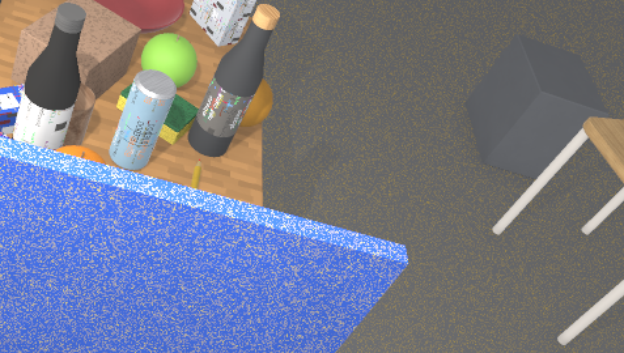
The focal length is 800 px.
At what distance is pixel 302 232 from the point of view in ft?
2.136

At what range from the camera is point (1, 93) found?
3.179ft

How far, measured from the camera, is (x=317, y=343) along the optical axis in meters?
0.755

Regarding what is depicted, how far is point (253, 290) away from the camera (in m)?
0.695

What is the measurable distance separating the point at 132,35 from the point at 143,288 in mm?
502

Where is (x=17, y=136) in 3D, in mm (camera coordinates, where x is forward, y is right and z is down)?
(914, -345, -47)

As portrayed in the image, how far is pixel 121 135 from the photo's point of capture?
39.04 inches

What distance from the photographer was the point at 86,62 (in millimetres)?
1006

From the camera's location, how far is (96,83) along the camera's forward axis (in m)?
1.048

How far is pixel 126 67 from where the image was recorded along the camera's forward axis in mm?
1136

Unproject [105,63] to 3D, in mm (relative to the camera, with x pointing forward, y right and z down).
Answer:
(1038, -273, -150)

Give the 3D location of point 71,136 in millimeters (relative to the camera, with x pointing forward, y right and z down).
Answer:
(985, -303, -50)

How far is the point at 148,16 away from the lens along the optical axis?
126.9cm
